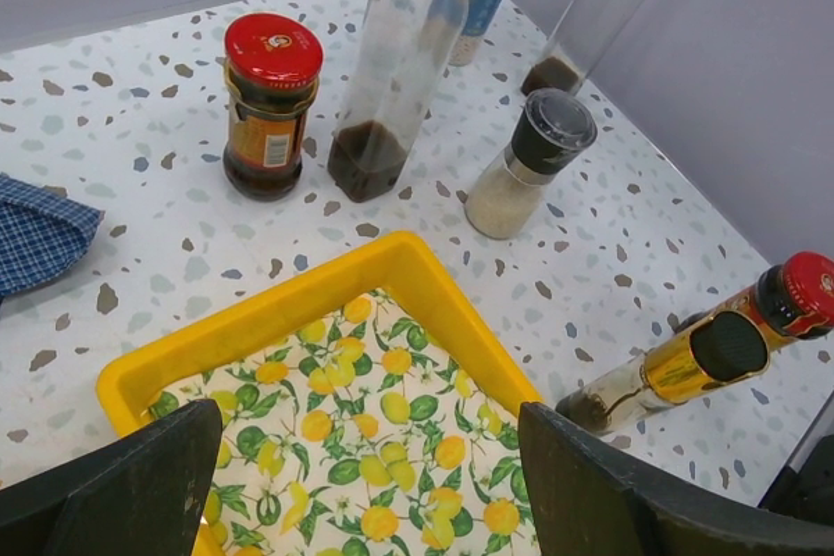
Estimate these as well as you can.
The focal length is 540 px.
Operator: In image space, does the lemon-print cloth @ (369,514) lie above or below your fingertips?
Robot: below
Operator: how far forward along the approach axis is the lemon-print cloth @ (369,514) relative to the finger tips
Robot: 59 mm
